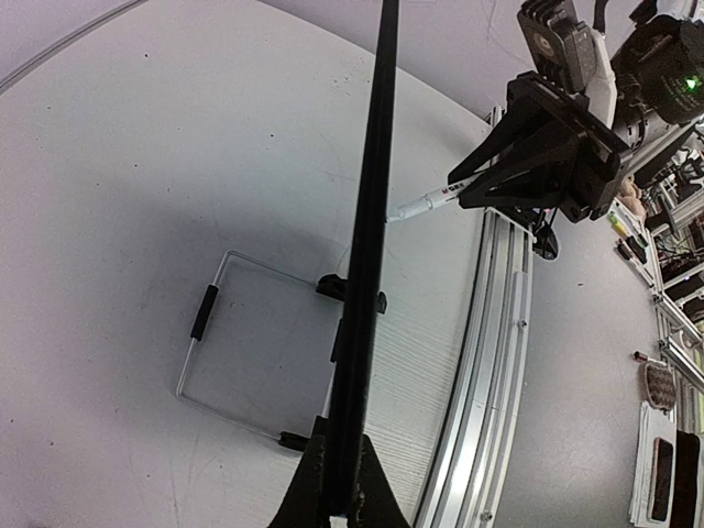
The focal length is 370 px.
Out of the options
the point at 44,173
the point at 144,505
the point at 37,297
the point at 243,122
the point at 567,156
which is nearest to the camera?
the point at 567,156

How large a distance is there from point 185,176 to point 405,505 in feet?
1.359

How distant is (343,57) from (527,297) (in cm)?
50.6

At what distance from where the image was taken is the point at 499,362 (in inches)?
16.06

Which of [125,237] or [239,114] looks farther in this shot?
[239,114]

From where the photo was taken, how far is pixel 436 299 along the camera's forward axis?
0.429 meters

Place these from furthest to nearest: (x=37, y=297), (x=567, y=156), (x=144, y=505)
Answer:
1. (x=37, y=297)
2. (x=144, y=505)
3. (x=567, y=156)

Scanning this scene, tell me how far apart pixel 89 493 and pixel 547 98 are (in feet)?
1.481

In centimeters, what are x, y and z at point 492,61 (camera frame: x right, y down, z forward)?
(28.7, -37.6, 61.3)

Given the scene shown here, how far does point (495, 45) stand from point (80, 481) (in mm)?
855

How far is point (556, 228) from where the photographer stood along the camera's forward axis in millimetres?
591

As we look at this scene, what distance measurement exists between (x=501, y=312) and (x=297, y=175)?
307mm

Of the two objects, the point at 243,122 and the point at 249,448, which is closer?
the point at 249,448

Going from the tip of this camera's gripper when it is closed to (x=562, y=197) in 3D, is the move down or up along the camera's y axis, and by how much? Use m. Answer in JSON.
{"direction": "up", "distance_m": 0.093}

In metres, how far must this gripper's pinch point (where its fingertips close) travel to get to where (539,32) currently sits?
0.201

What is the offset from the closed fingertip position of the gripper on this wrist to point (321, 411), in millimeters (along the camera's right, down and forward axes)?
(-19, 90, 230)

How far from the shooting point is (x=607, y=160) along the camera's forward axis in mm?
182

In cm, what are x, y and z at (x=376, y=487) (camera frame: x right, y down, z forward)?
(0.7, 4.7, 6.7)

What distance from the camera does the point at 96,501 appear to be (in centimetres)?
21.6

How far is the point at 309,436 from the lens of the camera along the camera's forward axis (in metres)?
0.309

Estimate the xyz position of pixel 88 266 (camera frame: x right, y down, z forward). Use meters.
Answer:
(-0.244, 0.009, 0.304)

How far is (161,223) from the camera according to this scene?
353mm

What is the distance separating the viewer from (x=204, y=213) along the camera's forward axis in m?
0.376

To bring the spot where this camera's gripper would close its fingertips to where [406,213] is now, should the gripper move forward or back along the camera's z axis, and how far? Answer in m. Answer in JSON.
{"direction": "forward", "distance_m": 0.125}

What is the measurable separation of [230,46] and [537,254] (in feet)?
1.943

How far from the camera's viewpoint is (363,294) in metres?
0.066

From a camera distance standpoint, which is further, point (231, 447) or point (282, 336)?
point (282, 336)
